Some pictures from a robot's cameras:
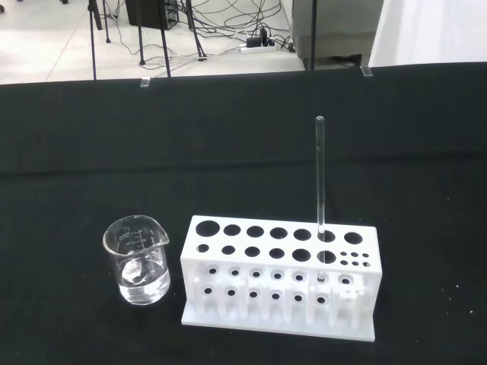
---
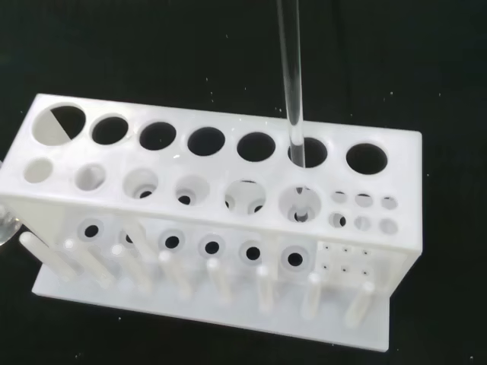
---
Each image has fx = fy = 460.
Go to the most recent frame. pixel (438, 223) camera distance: 32.3 cm.
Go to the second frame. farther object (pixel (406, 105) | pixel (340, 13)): Pixel (340, 13).
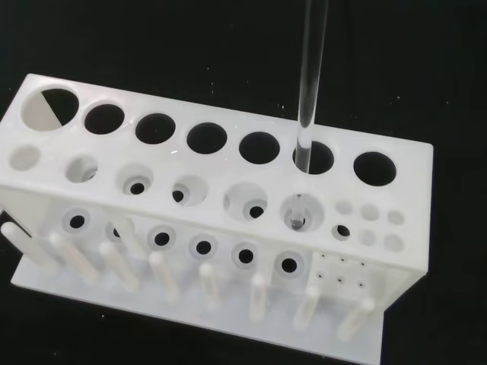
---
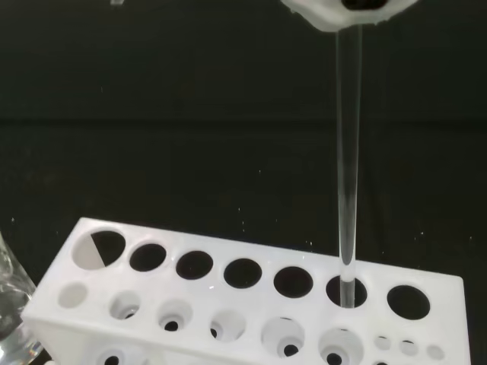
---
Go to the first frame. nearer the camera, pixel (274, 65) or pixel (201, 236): Pixel (201, 236).
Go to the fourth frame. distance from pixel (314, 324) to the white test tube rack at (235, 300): 4.3 cm.
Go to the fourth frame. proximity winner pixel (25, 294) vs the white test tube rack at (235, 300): The white test tube rack at (235, 300).
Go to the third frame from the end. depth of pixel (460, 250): 31.2 cm.
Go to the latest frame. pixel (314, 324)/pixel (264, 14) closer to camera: Pixel (314, 324).
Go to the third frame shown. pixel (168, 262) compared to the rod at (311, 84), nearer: The rod at (311, 84).
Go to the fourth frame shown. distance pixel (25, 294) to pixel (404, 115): 39.3 cm.
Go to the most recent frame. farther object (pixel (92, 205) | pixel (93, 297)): Pixel (92, 205).
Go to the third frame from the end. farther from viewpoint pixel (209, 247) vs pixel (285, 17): Pixel (209, 247).
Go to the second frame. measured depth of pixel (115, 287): 30.7 cm.
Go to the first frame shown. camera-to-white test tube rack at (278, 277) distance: 54.8 cm.
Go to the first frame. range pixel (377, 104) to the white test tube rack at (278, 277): 54.1 cm.
